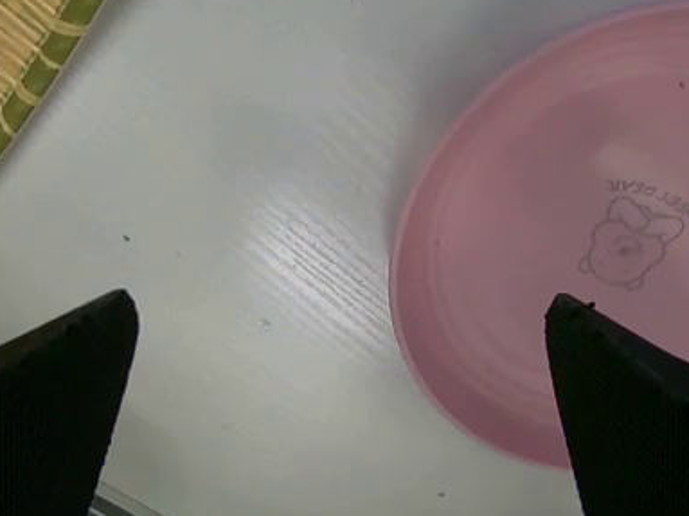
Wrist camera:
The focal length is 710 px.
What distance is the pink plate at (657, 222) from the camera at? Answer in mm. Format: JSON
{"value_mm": 275}
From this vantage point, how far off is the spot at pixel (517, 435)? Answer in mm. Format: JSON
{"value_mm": 305}
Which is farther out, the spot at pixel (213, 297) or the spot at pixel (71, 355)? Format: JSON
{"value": "spot at pixel (213, 297)"}
